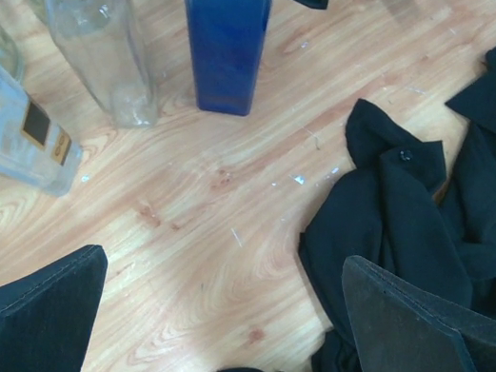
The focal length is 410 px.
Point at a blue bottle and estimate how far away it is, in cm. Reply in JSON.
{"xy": [229, 2], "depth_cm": 26.8}
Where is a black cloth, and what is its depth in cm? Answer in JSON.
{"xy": [485, 247], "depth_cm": 38.8}
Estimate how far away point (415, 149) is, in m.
0.435
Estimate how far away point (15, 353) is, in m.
0.089
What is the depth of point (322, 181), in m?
0.454
